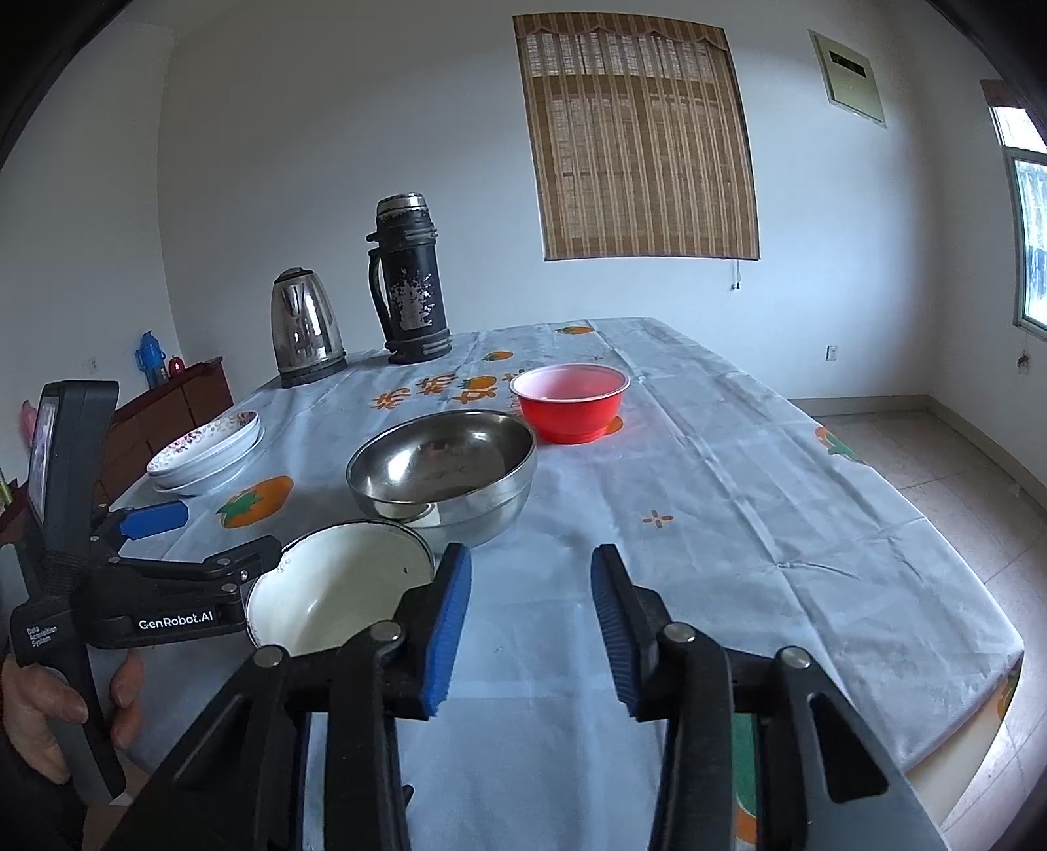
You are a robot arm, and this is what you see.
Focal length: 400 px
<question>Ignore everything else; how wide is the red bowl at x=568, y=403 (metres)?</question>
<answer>Best guess: 0.090 metres.</answer>
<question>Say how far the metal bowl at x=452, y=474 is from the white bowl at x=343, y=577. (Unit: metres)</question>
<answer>I'd say 0.105 metres.</answer>
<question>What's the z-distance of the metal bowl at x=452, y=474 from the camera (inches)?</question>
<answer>Approximately 11.1 inches.</answer>
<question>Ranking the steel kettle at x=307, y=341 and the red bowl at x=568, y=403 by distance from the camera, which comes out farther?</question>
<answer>The steel kettle is the more distant one.</answer>
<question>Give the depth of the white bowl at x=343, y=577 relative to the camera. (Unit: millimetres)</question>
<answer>Its depth is about 220 millimetres.</answer>
